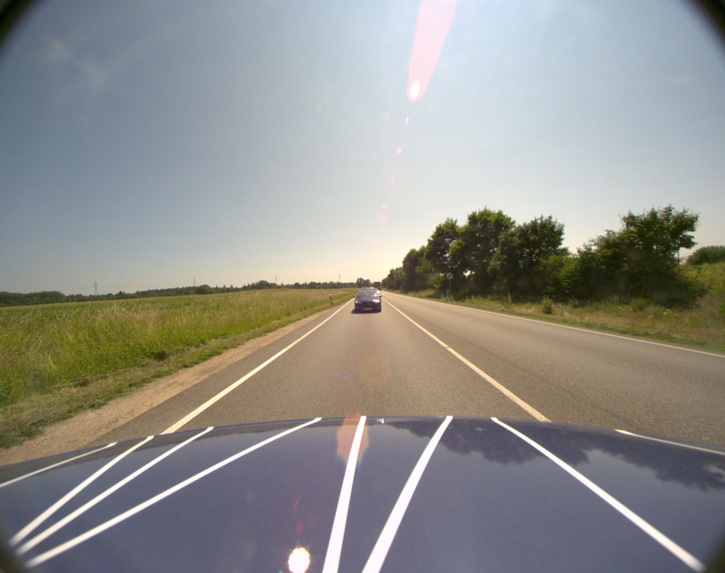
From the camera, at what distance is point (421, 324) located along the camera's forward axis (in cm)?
1089

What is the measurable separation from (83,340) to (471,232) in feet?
98.6

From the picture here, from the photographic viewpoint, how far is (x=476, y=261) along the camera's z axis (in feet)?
89.1

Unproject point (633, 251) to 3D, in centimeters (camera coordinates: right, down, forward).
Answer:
(1359, -190, 1284)

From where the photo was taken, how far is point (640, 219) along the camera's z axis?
1223 centimetres

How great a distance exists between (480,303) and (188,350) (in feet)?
64.5

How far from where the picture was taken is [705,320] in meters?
8.64

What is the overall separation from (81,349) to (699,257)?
8976 centimetres

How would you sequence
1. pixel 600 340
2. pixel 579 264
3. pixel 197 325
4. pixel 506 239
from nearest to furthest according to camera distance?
pixel 600 340 < pixel 197 325 < pixel 579 264 < pixel 506 239

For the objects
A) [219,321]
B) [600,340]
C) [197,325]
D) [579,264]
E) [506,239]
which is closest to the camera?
[600,340]

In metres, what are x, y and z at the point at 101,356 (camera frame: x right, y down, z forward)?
(-6.03, 1.55, 5.85)

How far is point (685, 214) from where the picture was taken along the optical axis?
12.0 meters

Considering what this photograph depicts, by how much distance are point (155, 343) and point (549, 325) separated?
1292 centimetres

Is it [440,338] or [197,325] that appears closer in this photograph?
[440,338]

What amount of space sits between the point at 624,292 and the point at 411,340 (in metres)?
12.1

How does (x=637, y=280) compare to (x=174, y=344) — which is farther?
(x=637, y=280)

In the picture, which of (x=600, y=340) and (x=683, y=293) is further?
(x=683, y=293)

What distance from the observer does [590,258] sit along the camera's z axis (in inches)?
552

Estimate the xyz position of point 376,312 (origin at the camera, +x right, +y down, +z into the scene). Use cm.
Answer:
(82, 149, 1618)

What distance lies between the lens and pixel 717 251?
50.7 m

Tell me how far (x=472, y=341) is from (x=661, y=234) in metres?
12.8

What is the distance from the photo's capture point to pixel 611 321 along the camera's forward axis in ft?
33.5

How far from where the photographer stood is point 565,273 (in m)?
15.8
